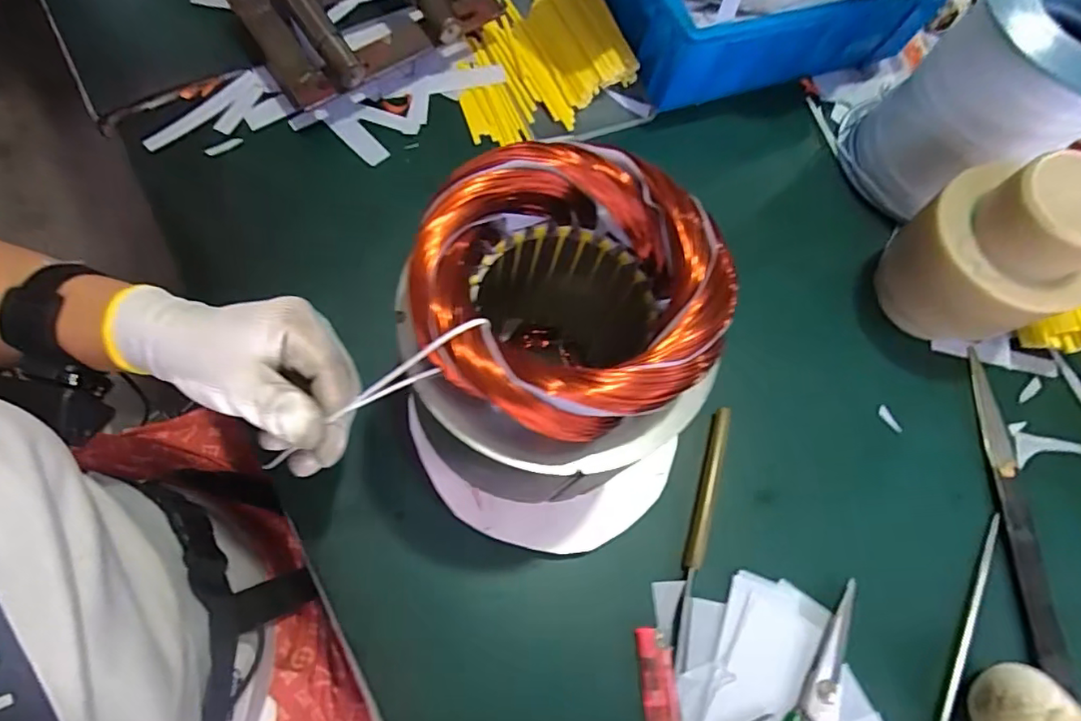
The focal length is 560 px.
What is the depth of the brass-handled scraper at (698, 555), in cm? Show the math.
Edge pixels: (722, 407), (674, 667)
Real size across the line of sight: about 18.0 cm
Apparent size = sqrt((722 - 674)^2 + (667 - 407)^2) = 264 px
Distance from the camera = focal length * real size / apparent size = 560 * 18.0 / 264 = 38.2 cm
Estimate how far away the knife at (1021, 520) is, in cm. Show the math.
Edge pixels: (972, 349), (1055, 680)
Real size across the line of sight: about 24.3 cm
Apparent size = sqrt((1055 - 972)^2 + (680 - 349)^2) = 341 px
Distance from the camera = focal length * real size / apparent size = 560 * 24.3 / 341 = 39.9 cm
